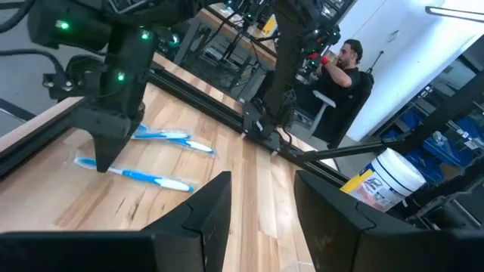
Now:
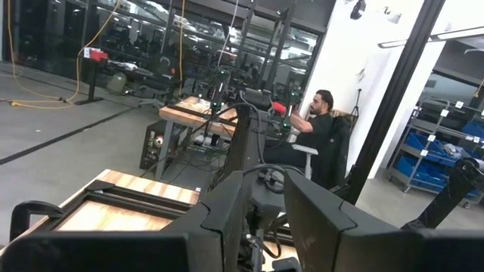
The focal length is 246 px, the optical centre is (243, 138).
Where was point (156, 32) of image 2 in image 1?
out of view
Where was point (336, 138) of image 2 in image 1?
[356, 96]
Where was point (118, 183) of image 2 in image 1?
[165, 67]
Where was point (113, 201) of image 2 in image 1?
[164, 84]
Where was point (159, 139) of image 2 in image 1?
[174, 37]
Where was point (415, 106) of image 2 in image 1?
[426, 87]
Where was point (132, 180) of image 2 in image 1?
[177, 69]
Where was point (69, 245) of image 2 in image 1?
on the gripper
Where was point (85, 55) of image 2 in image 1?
out of view
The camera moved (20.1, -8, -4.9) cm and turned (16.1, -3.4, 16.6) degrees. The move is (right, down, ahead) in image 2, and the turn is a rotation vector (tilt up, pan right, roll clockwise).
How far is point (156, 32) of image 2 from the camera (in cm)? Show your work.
Same point in image 1: out of view, so can't triangulate
Estimated depth: about 436.5 cm
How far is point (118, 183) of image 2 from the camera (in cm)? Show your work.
Same point in image 1: (165, 67)
Lens distortion: small
Corrected for the turn = (165, 67) rotated by (-16.1, 3.4, -16.6) degrees = (176, 159)
Disparity in x = 176 - 118 = 58 px
Pixels from centre = 176 - 243 = -67 px
Depth = (focal length * move right - pixels from centre * move ahead) / disparity = (246 * 20.1 - (-67) * (-4.9)) / 58 = (4944.6 - 328.3) / 58 = 4616.3 / 58 = 79.6 cm
